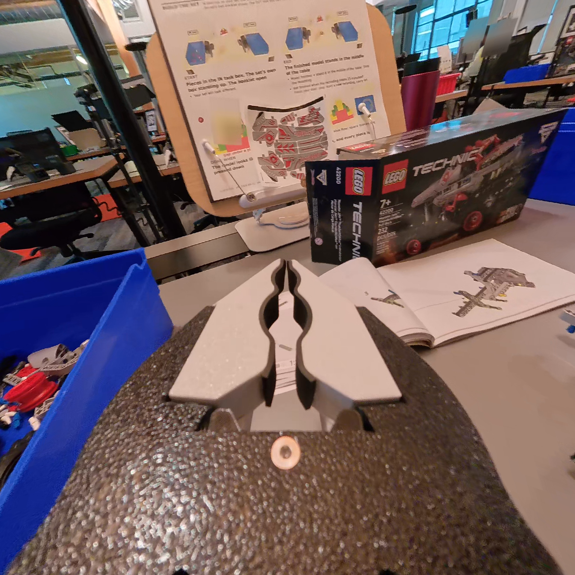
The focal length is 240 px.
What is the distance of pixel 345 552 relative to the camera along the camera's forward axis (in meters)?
0.038

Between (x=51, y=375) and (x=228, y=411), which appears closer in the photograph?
(x=228, y=411)

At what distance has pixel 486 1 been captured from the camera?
479.8 cm

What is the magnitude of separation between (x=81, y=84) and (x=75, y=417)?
23.141ft

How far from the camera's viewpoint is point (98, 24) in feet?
13.402

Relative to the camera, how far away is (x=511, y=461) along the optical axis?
0.153m

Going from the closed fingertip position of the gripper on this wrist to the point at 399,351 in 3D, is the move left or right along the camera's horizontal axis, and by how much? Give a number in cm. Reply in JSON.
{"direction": "right", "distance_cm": 3.6}

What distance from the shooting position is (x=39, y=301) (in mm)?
255

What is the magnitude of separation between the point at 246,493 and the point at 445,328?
246 millimetres

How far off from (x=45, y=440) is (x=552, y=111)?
537 mm

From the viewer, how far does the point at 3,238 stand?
1.553 m

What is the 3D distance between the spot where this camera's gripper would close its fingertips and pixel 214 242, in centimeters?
36.4

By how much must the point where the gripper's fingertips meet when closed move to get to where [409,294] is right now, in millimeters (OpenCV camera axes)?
(141, 23, 125)

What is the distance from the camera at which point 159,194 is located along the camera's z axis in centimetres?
66.3

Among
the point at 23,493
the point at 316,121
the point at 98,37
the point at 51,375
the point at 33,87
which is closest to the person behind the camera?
the point at 23,493

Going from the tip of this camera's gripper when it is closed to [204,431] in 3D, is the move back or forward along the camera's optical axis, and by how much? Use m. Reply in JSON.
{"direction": "back", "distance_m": 0.095}

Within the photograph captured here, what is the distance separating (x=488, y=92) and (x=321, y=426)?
3.919 m

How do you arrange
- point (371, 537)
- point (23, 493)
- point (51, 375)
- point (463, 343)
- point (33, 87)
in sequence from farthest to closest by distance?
point (33, 87)
point (51, 375)
point (463, 343)
point (23, 493)
point (371, 537)

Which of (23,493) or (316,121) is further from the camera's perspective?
(316,121)

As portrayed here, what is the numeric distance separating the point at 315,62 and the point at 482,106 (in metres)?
3.304

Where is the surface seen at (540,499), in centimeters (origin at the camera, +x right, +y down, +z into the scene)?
(14.5, 12.2, 13.8)

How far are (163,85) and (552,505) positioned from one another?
1.679 feet

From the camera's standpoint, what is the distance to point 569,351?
202 millimetres

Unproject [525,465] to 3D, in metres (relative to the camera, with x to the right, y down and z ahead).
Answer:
(0.149, 0.111, 0.151)

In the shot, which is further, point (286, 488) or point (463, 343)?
point (463, 343)

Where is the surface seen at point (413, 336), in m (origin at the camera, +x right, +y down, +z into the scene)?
(0.108, 0.042, 0.206)

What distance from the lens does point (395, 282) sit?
297 millimetres
